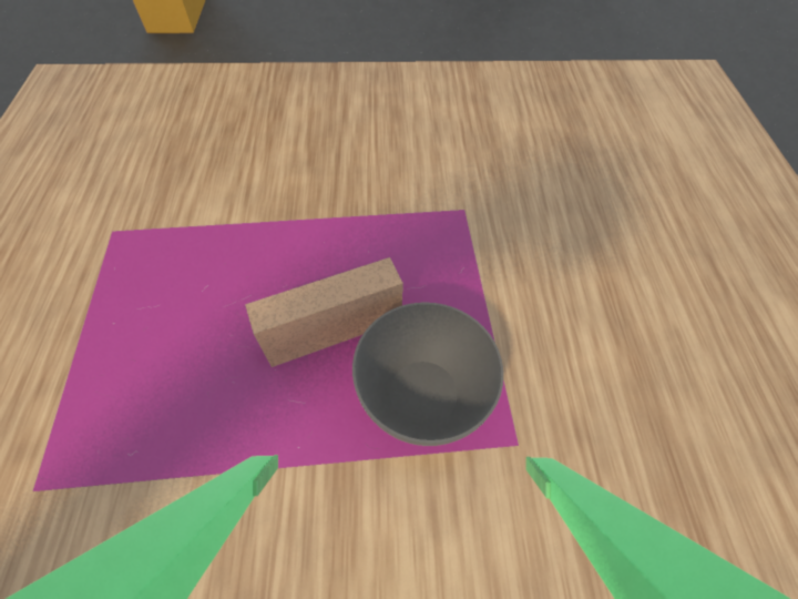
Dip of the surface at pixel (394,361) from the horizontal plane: 50°
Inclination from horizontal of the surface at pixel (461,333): 70°
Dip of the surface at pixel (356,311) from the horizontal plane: 90°
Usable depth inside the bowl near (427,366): 6.1cm
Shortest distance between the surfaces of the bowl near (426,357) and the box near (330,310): 1.8cm
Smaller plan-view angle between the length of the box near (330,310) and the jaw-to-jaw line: 23°
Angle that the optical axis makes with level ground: 58°
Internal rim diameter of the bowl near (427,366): 12.4cm
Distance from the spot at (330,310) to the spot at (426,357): 11.0cm
